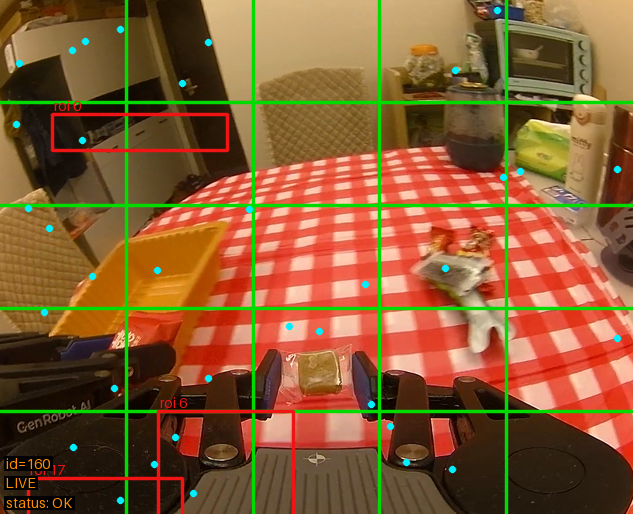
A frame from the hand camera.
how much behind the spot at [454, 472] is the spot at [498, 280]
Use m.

0.282

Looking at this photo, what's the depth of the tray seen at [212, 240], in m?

0.393

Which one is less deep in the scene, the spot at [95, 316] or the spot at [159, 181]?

spot at [95, 316]

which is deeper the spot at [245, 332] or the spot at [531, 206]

spot at [531, 206]

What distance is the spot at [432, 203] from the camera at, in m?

0.493

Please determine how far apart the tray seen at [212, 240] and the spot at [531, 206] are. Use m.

0.467

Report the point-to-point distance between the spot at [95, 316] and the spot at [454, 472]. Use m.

0.476

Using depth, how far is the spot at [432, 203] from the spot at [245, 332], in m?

0.347

